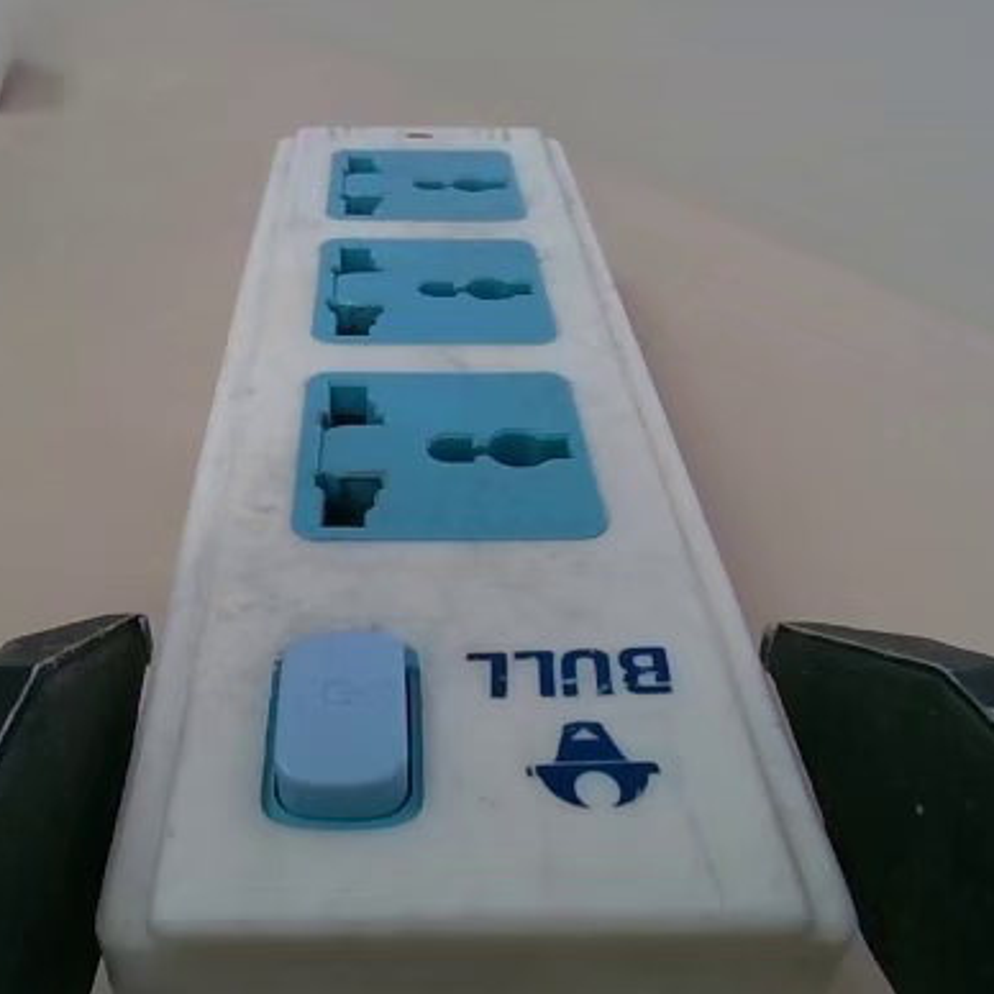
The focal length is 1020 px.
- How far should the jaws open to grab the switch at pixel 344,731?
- 1.1cm
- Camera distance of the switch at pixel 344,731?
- 7.7cm
